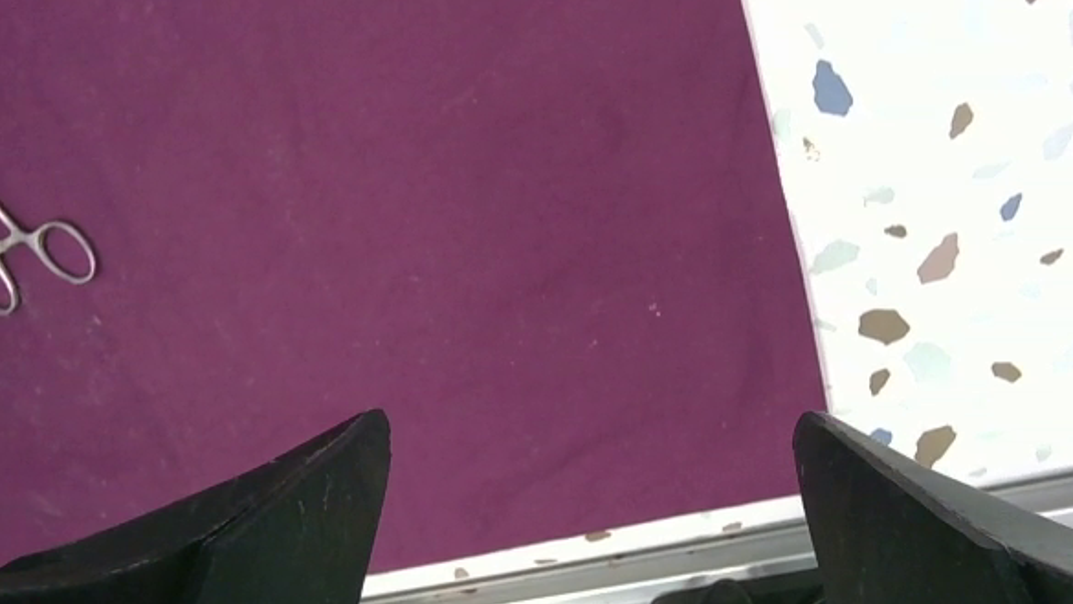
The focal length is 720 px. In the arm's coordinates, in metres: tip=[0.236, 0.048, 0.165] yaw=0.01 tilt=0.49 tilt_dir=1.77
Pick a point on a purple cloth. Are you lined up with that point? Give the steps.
Purple cloth: pixel (422, 156)
Where the gripper would land: (631, 239)
Gap right in the image ≈ -0.083 m
Gap up in the image ≈ 0.032 m
Image right, in the arm's axes = (cos(yaw), sin(yaw)) = (cos(0.01), sin(0.01)) = (1.000, 0.010)
Image up, in the arm's axes = (-sin(yaw), cos(yaw)) = (-0.010, 1.000)
Move = gap right × image right + gap up × image up = -0.083 × (1.000, 0.010) + 0.032 × (-0.010, 1.000) = (-0.083, 0.031) m
New position = tip + move = (0.236, 0.048) + (-0.083, 0.031) = (0.153, 0.079) m
Length of the move = √((-0.083)² + 0.031²) = 0.089 m
Lined up (within 0.02 m)? 0.089 ≥ 0.02, so no
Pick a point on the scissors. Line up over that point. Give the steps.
Scissors: pixel (35, 239)
Where the gripper would land: (631, 239)
Gap right in the image ≈ -0.260 m
Gap up in the image ≈ -0.005 m
Image right, in the arm's axes = (cos(yaw), sin(yaw)) = (cos(0.01), sin(0.01)) = (1.000, 0.010)
Image up, in the arm's axes = (-sin(yaw), cos(yaw)) = (-0.010, 1.000)
Move = gap right × image right + gap up × image up = -0.260 × (1.000, 0.010) + (-0.005) × (-0.010, 1.000) = (-0.260, -0.008) m
New position = tip + move = (0.236, 0.048) + (-0.260, -0.008) = (-0.024, 0.040) m
Length of the move = √((-0.260)² + (-0.008)²) = 0.260 m
Already lined up (within 0.02 m)? 0.260 ≥ 0.02, so no
